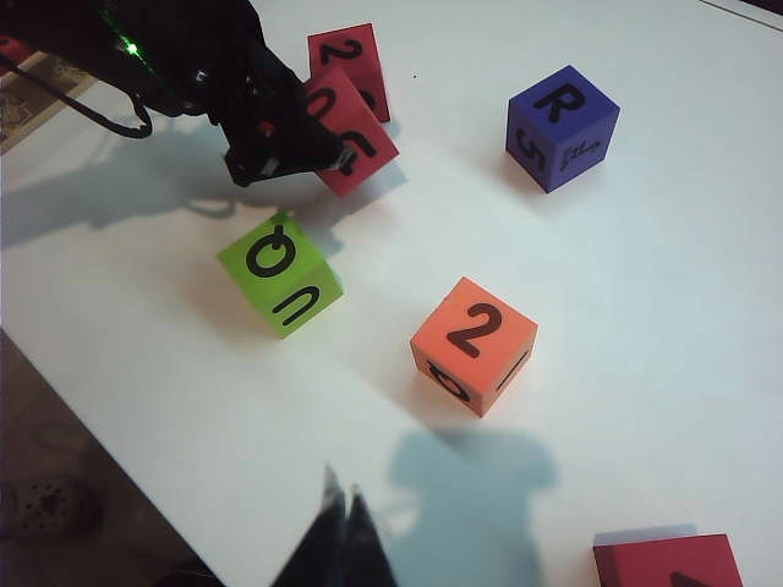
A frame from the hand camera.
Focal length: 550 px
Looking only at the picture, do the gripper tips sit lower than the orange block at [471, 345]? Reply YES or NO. YES
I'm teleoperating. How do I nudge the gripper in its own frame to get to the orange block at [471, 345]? right: 4.5 cm, then down: 10.0 cm, then forward: 18.0 cm
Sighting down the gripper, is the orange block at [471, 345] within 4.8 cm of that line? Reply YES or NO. NO
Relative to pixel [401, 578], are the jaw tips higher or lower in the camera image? higher
